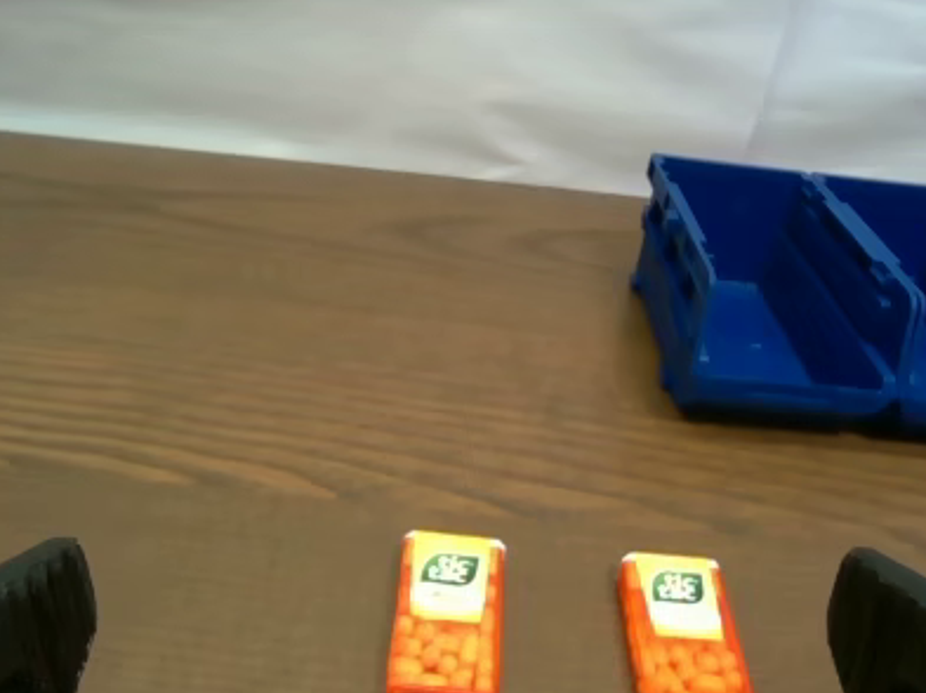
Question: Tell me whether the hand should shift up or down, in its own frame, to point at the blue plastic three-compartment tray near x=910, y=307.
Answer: down

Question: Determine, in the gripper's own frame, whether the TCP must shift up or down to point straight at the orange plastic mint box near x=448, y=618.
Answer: down

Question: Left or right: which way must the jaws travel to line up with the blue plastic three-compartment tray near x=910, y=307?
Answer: right

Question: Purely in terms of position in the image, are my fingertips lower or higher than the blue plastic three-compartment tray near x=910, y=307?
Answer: lower

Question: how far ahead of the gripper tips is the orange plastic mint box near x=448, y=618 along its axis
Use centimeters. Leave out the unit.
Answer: 11.6

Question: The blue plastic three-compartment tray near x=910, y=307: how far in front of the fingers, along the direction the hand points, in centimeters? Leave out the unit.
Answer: 24.9

